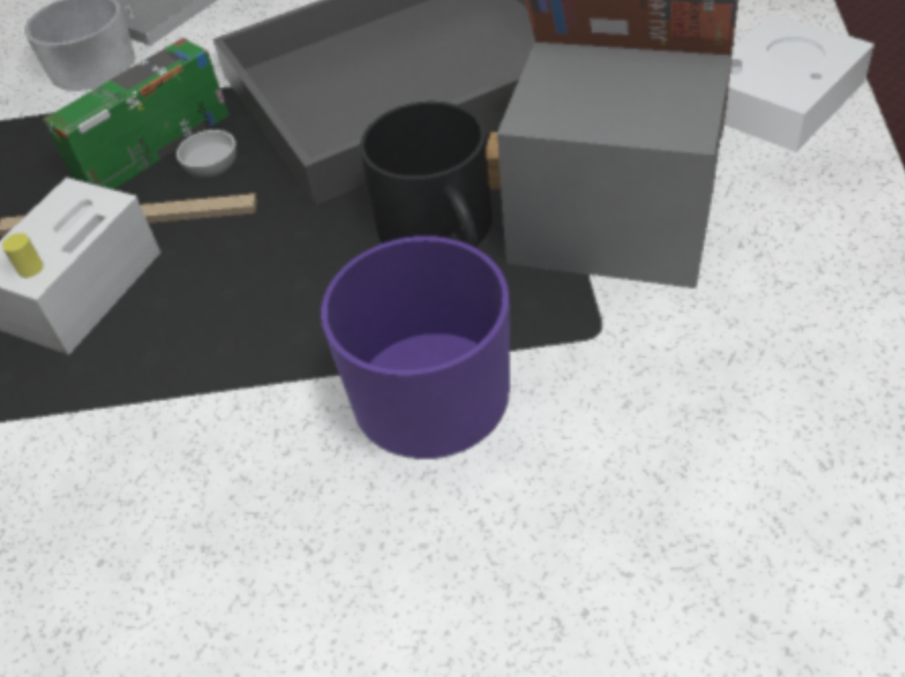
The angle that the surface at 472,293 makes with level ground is 88 degrees.
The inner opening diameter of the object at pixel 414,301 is 4.1 inches.
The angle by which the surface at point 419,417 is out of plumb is 2 degrees.
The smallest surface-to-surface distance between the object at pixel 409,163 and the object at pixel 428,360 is 1.7 inches.
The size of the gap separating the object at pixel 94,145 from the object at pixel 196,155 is 0.6 inches.
